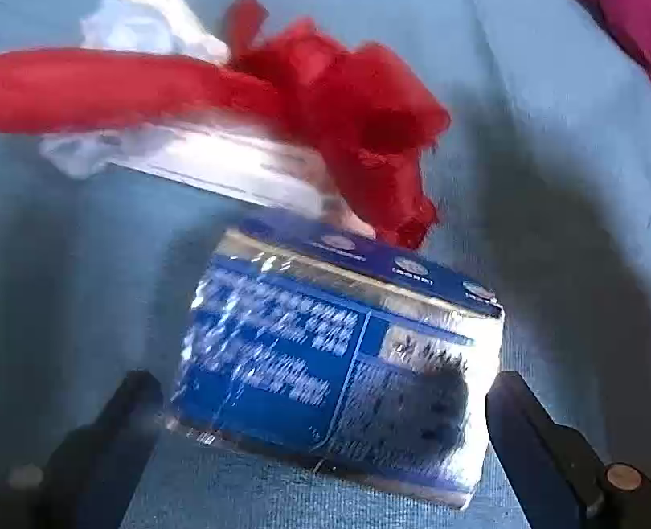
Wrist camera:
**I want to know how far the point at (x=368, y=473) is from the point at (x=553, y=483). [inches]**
2 inches

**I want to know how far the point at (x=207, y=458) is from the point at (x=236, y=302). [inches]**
2 inches

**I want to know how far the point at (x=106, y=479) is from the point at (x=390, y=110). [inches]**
5 inches

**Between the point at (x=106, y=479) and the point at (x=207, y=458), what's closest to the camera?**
the point at (x=106, y=479)

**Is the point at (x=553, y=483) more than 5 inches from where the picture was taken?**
no

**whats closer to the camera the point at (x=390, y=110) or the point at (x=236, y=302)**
the point at (x=236, y=302)

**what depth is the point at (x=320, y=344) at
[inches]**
5 inches

